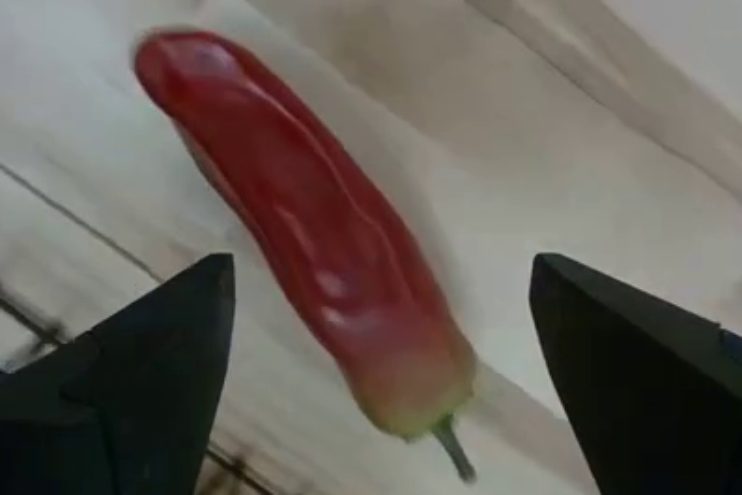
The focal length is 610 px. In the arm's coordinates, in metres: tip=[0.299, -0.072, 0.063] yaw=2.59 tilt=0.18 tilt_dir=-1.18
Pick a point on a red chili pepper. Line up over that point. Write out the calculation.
Red chili pepper: at (305, 232)
Where the gripper would land: (411, 186)
Gap right in the image ≈ -0.024 m
Gap up in the image ≈ -0.003 m
Image right, in the arm's axes = (cos(yaw), sin(yaw)) = (cos(2.59), sin(2.59)) = (-0.852, 0.524)
Image up, in the arm's axes = (-sin(yaw), cos(yaw)) = (-0.524, -0.852)
Move = gap right × image right + gap up × image up = -0.024 × (-0.852, 0.524) + (-0.003) × (-0.524, -0.852) = (0.022, -0.010) m
New position = tip + move = (0.299, -0.072) + (0.022, -0.010) = (0.321, -0.082) m
Distance to move = √(0.022² + (-0.010)²) = 0.024 m
Lined up before the move (within 0.02 m)? 0.024 ≥ 0.02, so no
